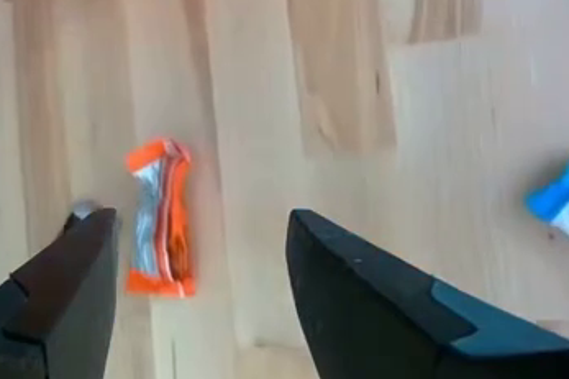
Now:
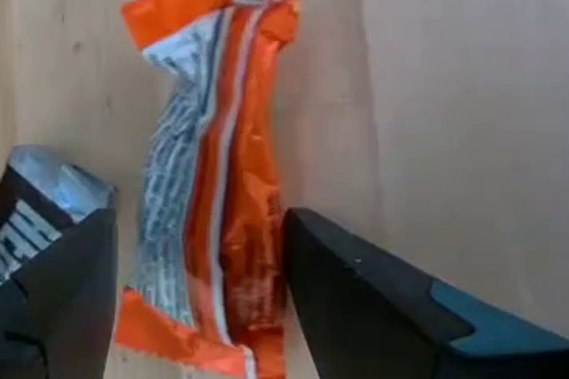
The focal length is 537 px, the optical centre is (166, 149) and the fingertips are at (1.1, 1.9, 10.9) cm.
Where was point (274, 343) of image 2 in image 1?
[189, 280]
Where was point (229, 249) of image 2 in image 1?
[170, 246]
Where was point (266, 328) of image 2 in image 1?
[185, 274]
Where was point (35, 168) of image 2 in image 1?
[84, 213]
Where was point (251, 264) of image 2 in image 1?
[178, 250]
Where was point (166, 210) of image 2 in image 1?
[145, 231]
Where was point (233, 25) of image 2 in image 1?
[167, 164]
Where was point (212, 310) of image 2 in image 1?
[165, 269]
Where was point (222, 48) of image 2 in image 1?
[163, 173]
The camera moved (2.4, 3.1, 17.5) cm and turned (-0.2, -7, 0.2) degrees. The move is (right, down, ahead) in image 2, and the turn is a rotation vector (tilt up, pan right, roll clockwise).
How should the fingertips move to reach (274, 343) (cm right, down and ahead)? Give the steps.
In image 1: (189, 280)
Lens distortion: small
Without the rotation = (189, 280) rotated by (0.2, 7, -0.2) degrees = (256, 279)
Disparity in y = 279 − 343 = -64 px
Pixels from centre = 279 − 149 = 130 px
Depth = (focal length × move down − pixels from centre × move ahead) ÷ disparity = (537 × 3.1 − 130 × 17.5) ÷ (-64) = (1664.7 − 2275) ÷ (-64) = -610.3 ÷ (-64) = 9.5 cm
Right of the camera = (x − centre x) × depth ÷ focal length = (274 − 166) × 9.5 ÷ 537 = 1.9 cm
Down from the camera = (y − centre y) × depth ÷ focal length = (343 − 149) × 9.5 ÷ 537 = 3.4 cm
Offset = (right, down, depth) − fingertips = (1.9, 3.4, 9.5) − (1.1, 1.9, 10.9) = (0.8, 1.5, -1.4) cm
Between the fingers? maybe
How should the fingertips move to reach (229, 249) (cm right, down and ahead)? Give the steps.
In image 1: (170, 246)
Lens distortion: small
Without the rotation = (170, 246) rotated by (0.2, 7, -0.2) degrees = (236, 245)
Disparity in x = 236 − 229 = 7 px, too small to triangulate
Depth by eye ≈ 9.6 cm
Right of the camera = (x − centre x) × depth ÷ focal length = (229 − 166) × 9.6 ÷ 537 = 1.1 cm
Down from the camera = (y − centre y) × depth ÷ focal length = (249 − 149) × 9.6 ÷ 537 = 1.8 cm
Offset = (right, down, depth) − fingertips = (1.1, 1.8, 9.6) − (1.1, 1.9, 10.9) = (0.0, -0.1, -1.3) cm
Between the fingers? yes
